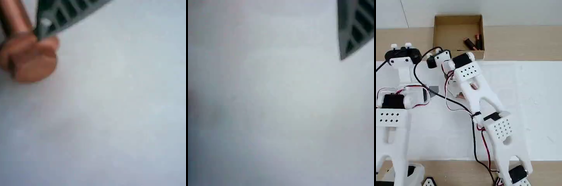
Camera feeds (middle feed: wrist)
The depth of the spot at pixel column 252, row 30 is 19.8 cm.
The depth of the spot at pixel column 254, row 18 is 19.7 cm.
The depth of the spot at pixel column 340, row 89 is 21.2 cm.
